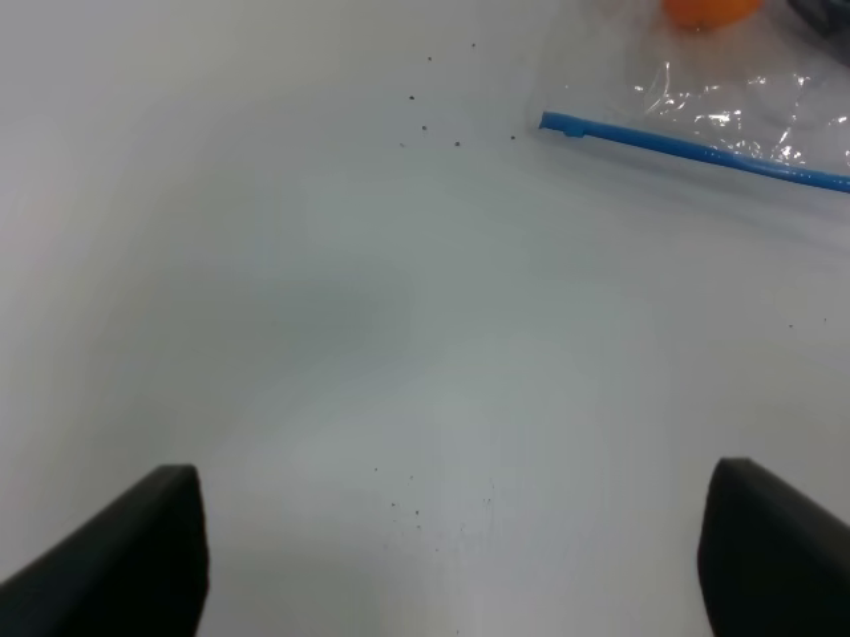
Operator: How far does the TCP still need to travel forward to reach the level of the blue zipper strip at (691, 149)?
Robot: 382 millimeters
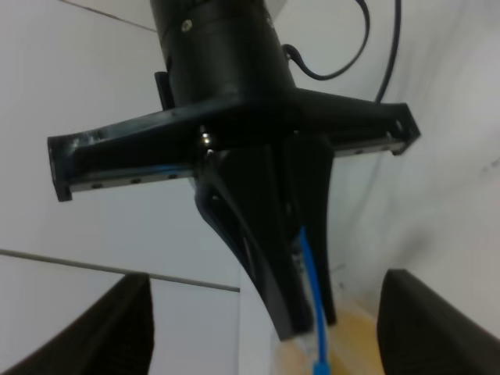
Operator: How far does the TCP still need to travel forward to reach the level of the strip at (318, 303)?
Robot: 47 millimeters
